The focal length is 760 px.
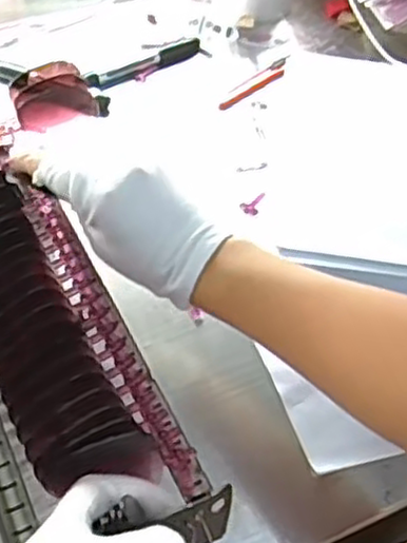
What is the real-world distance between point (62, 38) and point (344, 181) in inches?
13.14

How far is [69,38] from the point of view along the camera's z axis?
76.2 centimetres

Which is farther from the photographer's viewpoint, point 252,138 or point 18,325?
point 252,138

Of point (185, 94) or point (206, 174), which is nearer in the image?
point (206, 174)

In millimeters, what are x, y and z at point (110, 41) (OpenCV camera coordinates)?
(-96, -237, 776)

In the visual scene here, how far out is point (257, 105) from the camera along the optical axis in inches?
28.01

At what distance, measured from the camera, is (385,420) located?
1.247 feet

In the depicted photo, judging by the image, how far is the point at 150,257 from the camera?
0.445 metres

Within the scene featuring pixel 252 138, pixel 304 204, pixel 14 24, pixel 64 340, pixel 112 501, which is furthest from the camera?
pixel 14 24

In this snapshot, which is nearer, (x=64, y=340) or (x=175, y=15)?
(x=64, y=340)

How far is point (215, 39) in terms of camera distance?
0.795 metres

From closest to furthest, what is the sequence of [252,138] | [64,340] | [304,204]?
[64,340] < [304,204] < [252,138]

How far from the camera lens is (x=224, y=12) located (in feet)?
2.750

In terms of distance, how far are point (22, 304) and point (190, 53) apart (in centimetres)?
43.5

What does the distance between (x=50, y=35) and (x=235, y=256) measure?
42.8cm

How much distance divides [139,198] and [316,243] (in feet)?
0.589

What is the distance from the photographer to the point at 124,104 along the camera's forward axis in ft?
2.307

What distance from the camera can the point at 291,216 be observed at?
0.598 metres

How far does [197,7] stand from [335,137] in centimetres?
28.1

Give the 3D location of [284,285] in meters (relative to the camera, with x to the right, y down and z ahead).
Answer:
(0.043, 0.007, 0.412)

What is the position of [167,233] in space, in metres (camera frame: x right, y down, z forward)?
(-0.021, -0.022, 0.443)

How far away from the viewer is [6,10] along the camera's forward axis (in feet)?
2.665

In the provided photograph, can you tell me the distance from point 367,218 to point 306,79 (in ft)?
0.676
